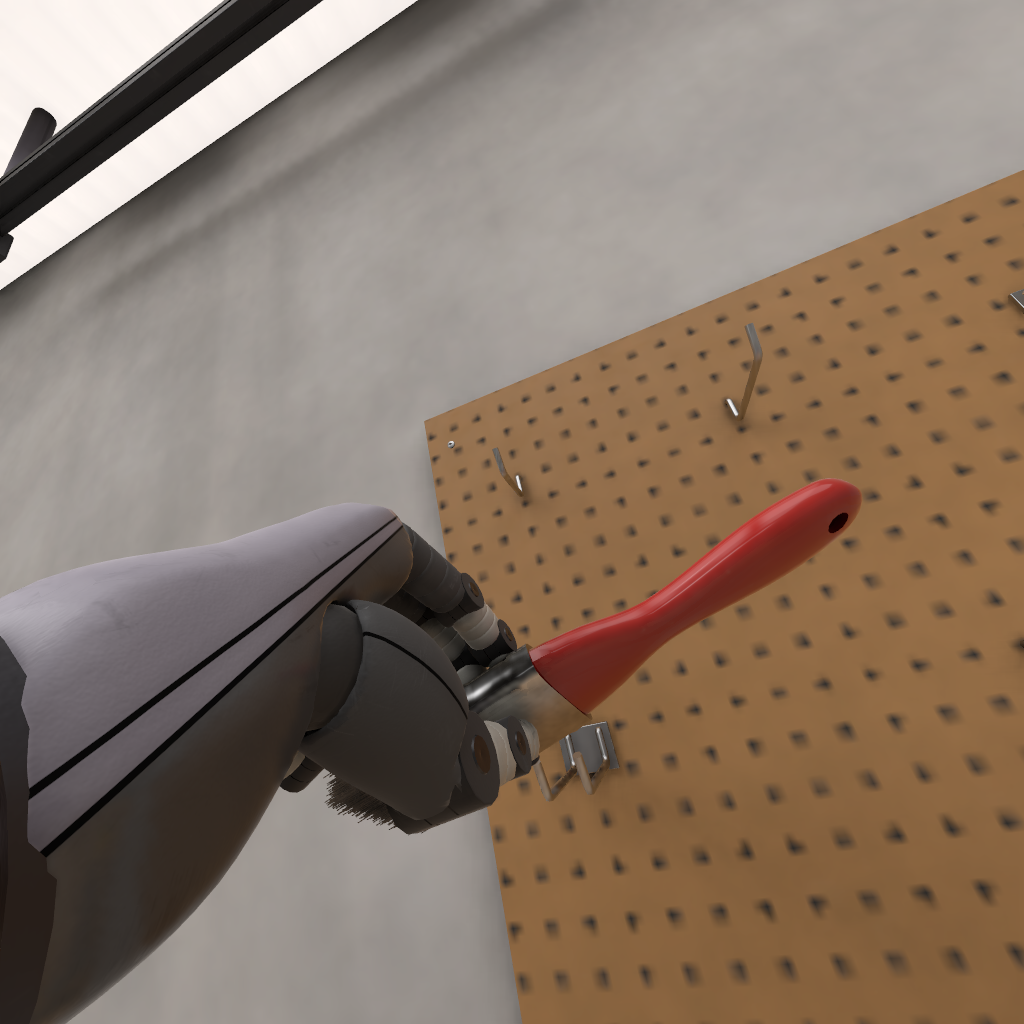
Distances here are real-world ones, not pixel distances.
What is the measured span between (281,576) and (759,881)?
12.30 inches

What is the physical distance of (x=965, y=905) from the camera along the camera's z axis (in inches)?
7.87

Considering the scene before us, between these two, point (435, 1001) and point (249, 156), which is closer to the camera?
point (435, 1001)

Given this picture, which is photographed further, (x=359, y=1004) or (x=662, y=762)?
(x=359, y=1004)

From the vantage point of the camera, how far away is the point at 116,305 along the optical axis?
78.1 centimetres

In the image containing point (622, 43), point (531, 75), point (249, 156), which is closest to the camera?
point (622, 43)

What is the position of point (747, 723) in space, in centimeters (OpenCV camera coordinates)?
(14.7, 13.2, 25.0)

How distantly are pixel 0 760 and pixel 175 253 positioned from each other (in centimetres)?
108.1

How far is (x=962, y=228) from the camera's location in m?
0.297

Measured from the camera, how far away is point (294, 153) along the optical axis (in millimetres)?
731

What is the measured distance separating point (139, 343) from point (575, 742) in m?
0.940

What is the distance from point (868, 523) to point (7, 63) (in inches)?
58.45

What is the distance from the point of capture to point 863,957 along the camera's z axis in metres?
0.205

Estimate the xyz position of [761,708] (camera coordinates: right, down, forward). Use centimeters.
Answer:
(15.6, 12.3, 25.0)

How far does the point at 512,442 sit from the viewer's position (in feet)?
1.205

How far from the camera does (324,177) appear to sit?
669 millimetres

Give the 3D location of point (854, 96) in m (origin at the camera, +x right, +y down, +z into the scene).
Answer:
(0.331, -0.402, 0.386)

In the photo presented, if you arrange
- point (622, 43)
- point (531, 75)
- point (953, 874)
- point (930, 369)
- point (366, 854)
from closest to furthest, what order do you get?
1. point (953, 874)
2. point (930, 369)
3. point (366, 854)
4. point (622, 43)
5. point (531, 75)

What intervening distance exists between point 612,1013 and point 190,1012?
35.9 centimetres

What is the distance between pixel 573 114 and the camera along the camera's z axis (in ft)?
1.679

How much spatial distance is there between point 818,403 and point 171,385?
84.0cm

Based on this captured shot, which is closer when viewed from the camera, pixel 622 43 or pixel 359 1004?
pixel 359 1004

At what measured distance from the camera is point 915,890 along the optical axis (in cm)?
20.7
